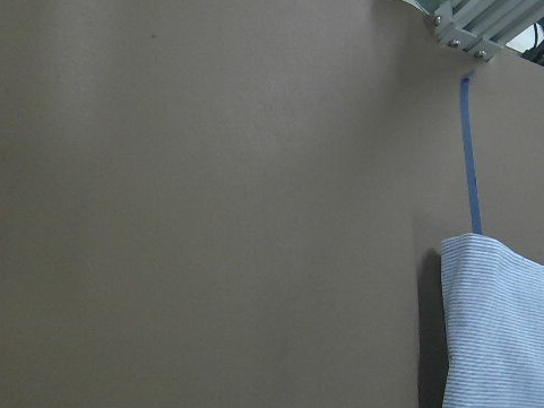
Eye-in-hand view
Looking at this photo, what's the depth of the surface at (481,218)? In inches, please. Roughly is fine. 17
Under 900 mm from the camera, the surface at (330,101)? Yes
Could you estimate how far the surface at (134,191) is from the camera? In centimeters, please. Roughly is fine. 32
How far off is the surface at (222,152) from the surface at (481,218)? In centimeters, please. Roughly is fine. 23
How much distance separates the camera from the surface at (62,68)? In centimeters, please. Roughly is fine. 32
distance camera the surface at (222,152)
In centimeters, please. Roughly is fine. 35
